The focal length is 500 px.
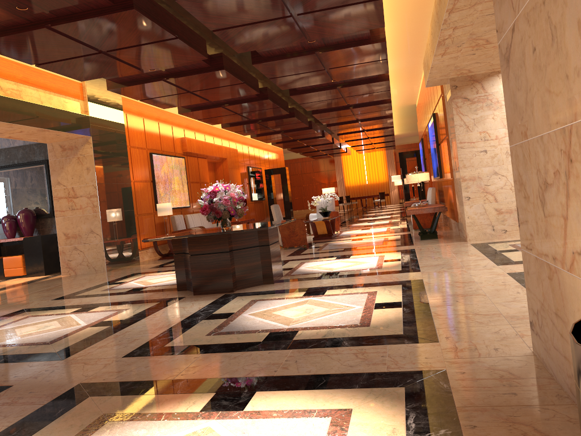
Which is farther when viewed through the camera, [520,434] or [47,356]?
[47,356]

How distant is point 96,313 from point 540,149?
5.01 meters

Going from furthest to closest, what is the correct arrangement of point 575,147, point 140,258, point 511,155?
point 140,258 > point 511,155 > point 575,147

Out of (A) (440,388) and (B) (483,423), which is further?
(A) (440,388)

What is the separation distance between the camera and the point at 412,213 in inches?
363

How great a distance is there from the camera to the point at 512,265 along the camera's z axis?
18.8 feet

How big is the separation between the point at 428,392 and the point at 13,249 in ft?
38.5

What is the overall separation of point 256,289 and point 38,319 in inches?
98.2

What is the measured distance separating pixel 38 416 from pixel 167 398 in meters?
0.70

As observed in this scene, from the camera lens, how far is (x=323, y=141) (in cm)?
2076

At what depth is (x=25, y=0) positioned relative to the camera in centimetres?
518

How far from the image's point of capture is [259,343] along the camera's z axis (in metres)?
3.73

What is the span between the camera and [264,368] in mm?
3138

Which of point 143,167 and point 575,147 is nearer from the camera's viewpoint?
point 575,147

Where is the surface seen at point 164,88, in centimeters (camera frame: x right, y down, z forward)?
(-228, -198, 912)

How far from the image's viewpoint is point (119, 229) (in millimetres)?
10728

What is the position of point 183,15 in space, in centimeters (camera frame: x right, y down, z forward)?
(-172, -293, 809)

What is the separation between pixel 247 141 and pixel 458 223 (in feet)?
42.6

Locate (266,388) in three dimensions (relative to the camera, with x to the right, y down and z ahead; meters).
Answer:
(-0.13, 1.06, 2.81)

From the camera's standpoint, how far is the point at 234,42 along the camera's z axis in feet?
22.8

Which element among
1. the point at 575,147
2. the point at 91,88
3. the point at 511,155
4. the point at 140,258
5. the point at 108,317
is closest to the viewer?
the point at 575,147

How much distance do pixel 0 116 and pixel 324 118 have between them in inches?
353

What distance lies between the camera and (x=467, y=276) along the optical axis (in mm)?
5374
